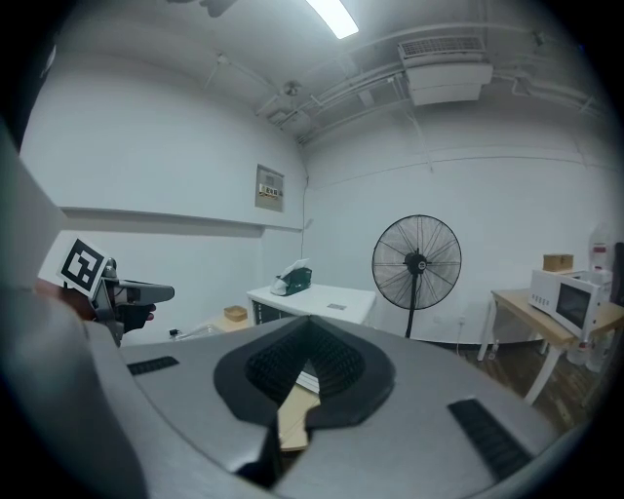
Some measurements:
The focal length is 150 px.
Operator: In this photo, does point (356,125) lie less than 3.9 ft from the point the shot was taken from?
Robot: No
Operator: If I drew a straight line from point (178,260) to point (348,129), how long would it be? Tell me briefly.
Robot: Somewhere around 8.9 ft.
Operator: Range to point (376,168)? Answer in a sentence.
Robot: It's roughly 5.4 ft from the lens.
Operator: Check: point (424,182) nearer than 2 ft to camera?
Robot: No
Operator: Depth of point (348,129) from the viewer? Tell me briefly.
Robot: Depth: 6.0 ft.
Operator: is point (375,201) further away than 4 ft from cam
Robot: Yes
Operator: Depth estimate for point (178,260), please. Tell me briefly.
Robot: Roughly 3.6 ft from the viewpoint.
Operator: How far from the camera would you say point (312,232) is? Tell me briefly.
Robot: 7.2 ft.
